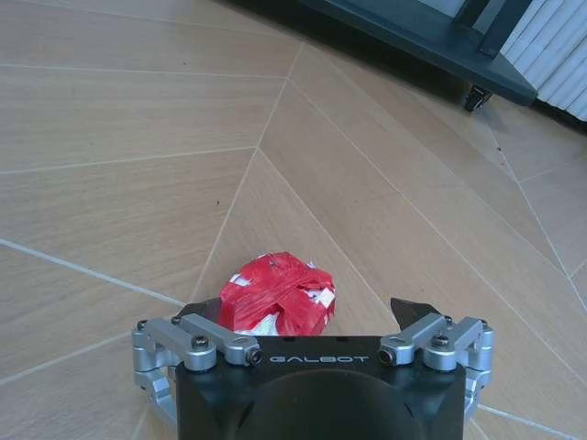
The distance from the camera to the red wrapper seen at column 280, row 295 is 20 cm.
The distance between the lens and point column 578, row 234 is 53 cm.
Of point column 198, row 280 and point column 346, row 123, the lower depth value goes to point column 198, row 280.
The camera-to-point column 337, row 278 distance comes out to 30 cm.
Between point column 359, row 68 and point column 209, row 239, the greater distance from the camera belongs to point column 359, row 68.
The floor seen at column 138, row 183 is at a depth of 29 cm.
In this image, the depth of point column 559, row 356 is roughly 33 cm.
